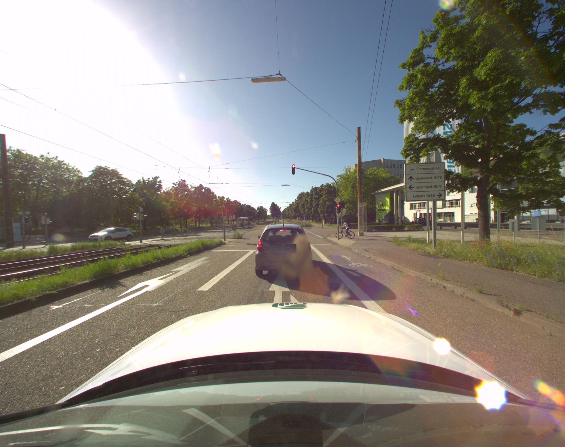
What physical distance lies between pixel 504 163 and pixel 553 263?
6.36 metres

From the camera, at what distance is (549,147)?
791cm

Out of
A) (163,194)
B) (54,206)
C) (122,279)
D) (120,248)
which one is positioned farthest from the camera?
(163,194)

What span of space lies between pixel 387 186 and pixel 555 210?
45.8 meters

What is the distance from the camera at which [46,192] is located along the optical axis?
138ft

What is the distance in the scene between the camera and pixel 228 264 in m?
8.04

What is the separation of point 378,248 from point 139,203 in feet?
148

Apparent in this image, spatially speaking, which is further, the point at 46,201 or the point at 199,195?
the point at 199,195

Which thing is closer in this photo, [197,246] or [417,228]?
[197,246]

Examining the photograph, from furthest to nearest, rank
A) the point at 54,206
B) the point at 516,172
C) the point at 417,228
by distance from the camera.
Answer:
1. the point at 54,206
2. the point at 417,228
3. the point at 516,172

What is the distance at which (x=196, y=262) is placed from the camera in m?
8.72

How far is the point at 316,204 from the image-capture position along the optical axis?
65.4 metres

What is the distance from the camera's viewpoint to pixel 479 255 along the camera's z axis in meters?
7.45

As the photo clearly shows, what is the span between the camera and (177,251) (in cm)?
1003

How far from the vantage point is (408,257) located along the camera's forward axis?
8434 millimetres

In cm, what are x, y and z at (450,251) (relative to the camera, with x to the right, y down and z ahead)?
(698, 124, 902)

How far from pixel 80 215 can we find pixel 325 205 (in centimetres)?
4773

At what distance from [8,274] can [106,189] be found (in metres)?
37.6

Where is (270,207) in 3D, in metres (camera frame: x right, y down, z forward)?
(-4.37, -3.96, 57.15)

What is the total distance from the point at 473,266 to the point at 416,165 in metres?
5.28

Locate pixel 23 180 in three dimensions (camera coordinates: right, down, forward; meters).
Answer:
(-47.27, -7.42, 38.05)

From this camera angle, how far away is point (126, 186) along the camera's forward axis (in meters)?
39.8

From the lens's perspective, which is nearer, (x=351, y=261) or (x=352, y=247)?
(x=351, y=261)
